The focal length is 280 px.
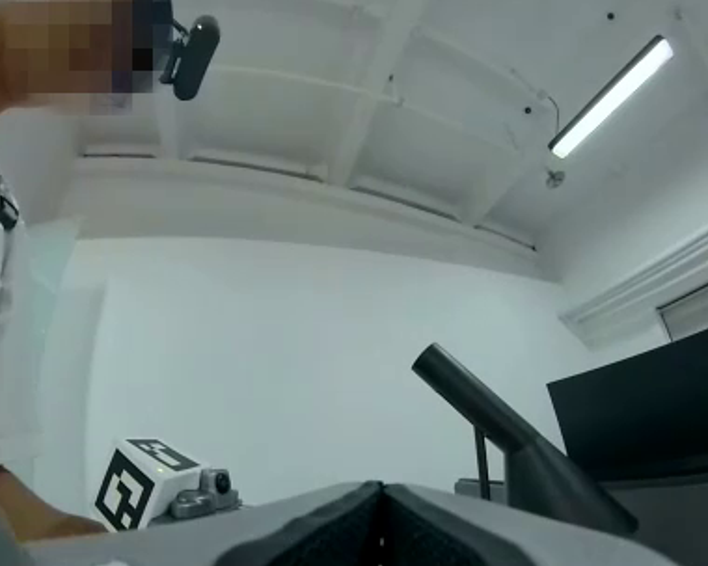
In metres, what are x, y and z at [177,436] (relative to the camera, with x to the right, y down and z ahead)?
(-0.940, 0.749, 1.197)

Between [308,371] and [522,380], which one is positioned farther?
[522,380]

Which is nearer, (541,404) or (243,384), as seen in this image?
(243,384)

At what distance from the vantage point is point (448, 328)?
7.059 ft

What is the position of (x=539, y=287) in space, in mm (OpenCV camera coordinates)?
(2232, -28, 3044)

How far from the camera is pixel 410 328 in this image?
201.9 cm

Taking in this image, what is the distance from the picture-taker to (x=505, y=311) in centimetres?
254.0

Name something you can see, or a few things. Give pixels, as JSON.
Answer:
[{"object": "lamp", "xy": [520, 434]}]

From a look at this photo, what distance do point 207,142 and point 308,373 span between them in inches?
95.21

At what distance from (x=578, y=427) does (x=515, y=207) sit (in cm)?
347.8

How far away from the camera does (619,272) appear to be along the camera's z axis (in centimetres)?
254.2

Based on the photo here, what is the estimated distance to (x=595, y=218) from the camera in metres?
2.898

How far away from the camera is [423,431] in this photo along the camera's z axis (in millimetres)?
1577

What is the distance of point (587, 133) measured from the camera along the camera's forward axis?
1.758 m

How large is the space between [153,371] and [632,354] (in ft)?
14.628

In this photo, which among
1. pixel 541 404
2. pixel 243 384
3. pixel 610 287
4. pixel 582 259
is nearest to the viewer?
pixel 243 384

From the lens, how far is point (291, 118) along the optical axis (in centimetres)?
250.2

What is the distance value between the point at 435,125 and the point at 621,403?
277.3 centimetres
